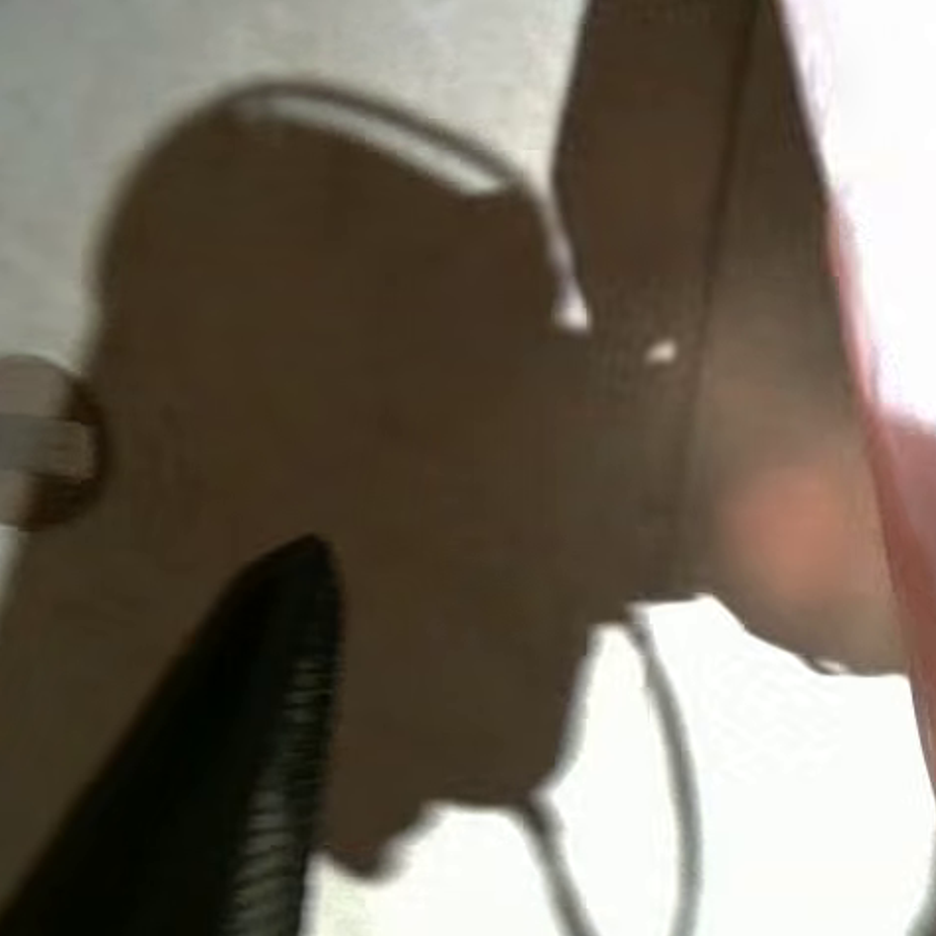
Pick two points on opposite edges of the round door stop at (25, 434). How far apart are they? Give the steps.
Physical span ≈ 6.2 cm
Endpoints: (25, 354), (25, 530)
Apparent span = 530 − 354 = 176 px
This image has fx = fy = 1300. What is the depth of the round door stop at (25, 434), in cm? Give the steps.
Distance from the camera = focal length × physical span ÷ apparent span = 1300 × 6.2 ÷ 176 = 45.8 cm
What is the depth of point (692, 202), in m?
0.421
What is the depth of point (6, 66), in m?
0.436
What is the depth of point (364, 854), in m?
0.467
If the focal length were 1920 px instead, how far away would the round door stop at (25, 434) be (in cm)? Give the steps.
Distance from the camera = focal length × physical span ÷ apparent span = 1920 × 6.2 ÷ 176 = 67.6 cm
